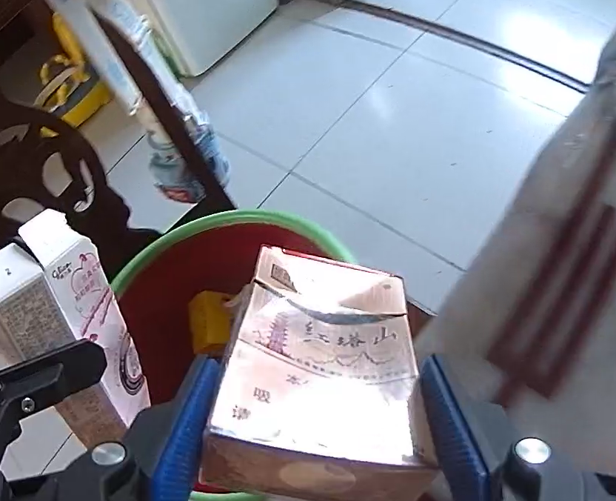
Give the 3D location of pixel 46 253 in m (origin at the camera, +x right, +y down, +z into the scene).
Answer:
(-0.099, 0.001, 0.153)

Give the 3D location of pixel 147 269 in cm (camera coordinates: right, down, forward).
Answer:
(-14.7, 1.7, 39.9)

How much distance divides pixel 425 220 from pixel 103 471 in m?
1.075

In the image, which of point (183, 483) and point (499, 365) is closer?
point (183, 483)

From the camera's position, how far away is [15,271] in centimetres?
14.2

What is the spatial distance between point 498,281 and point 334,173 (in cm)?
101.2

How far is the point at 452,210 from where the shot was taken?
1.086m

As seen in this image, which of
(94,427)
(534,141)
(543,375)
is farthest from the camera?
(534,141)

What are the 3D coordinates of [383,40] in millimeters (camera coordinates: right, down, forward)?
(257, -722, 1437)

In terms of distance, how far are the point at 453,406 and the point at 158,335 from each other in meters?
0.384

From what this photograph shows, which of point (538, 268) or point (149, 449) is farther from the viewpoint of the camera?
point (538, 268)

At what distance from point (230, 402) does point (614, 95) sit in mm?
331

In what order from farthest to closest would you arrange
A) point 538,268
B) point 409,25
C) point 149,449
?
point 409,25
point 538,268
point 149,449

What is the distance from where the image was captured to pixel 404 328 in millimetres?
140

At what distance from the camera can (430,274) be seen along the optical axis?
3.364 feet

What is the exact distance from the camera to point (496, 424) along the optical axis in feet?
0.285

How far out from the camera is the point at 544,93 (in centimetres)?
118.6

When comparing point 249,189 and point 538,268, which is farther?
point 249,189

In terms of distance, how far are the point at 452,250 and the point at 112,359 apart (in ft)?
3.139

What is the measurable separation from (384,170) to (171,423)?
115.0 centimetres

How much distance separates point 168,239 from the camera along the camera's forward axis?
0.398 metres

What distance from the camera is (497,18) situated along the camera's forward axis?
1.380 m

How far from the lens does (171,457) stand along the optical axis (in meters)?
0.080
